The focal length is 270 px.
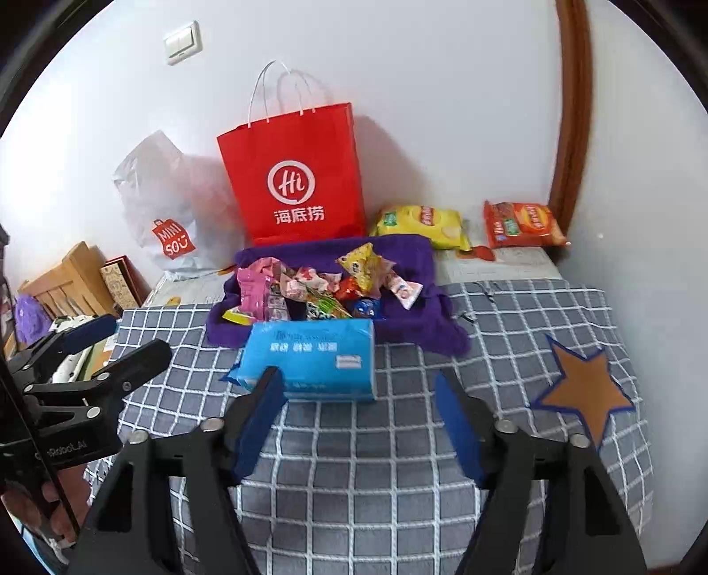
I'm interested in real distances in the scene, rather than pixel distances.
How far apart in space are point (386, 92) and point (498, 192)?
0.329 meters

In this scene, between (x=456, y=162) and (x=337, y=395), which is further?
(x=456, y=162)

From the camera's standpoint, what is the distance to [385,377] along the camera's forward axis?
12.78 inches

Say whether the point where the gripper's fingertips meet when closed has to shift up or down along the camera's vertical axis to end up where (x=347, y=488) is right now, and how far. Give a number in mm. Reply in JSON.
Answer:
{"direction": "down", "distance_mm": 151}

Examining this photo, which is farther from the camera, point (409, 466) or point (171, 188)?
point (171, 188)

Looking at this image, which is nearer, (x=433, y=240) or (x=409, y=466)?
(x=409, y=466)

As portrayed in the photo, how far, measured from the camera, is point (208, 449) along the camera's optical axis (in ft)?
0.206

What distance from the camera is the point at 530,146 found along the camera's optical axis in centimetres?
44.3

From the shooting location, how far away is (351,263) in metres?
0.379

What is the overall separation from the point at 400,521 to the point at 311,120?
0.521 metres

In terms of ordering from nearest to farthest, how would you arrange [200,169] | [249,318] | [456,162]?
1. [249,318]
2. [200,169]
3. [456,162]

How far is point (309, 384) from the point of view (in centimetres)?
27.3

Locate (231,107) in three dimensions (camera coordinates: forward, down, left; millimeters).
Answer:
(400, -386, 255)

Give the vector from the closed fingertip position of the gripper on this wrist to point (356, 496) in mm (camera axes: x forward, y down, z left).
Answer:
(91, 156, 4)

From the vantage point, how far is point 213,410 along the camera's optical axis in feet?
0.995

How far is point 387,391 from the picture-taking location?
0.311 meters

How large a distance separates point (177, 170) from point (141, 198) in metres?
0.085

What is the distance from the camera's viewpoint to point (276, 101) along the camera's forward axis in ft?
1.329

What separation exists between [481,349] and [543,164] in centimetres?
48.2

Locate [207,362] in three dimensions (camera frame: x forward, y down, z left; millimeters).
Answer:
(361, 93, 229)

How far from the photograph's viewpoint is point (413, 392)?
304 mm

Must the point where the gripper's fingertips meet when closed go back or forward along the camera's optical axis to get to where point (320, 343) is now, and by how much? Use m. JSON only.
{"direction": "forward", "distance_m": 0.169}

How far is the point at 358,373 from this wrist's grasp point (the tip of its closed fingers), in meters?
0.147

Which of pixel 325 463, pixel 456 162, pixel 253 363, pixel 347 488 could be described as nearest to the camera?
pixel 347 488

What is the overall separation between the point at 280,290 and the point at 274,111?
0.357m

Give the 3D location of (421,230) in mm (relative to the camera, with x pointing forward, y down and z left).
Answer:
(490, -131, -116)

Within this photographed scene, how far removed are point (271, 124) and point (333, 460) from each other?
469mm
